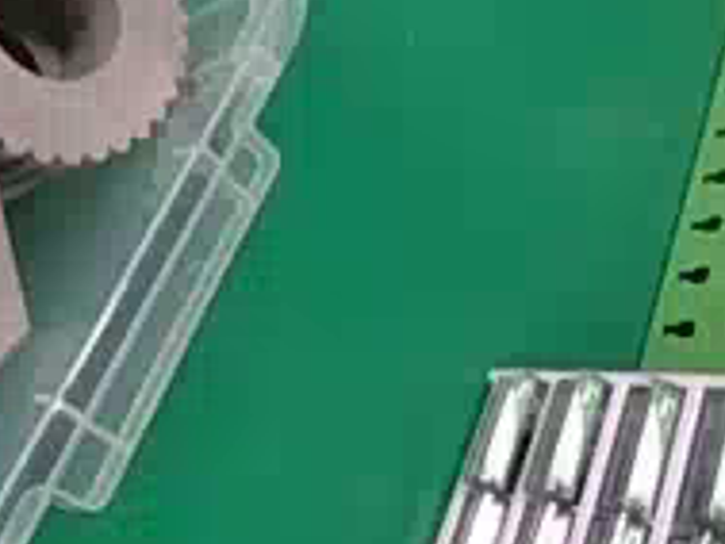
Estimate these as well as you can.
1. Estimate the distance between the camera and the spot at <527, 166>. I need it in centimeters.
The spot at <527, 166> sits about 61.1 cm away.
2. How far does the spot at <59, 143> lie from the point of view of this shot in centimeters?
About 26.0 cm.
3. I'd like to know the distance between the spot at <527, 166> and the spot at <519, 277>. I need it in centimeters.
roughly 8.1 cm
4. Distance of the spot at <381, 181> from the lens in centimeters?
It's about 51.4 cm away.
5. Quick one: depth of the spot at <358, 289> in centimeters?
49.3 cm or so.
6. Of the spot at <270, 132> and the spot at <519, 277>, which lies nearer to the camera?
That would be the spot at <270, 132>.
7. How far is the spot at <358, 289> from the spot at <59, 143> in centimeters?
~25.7 cm
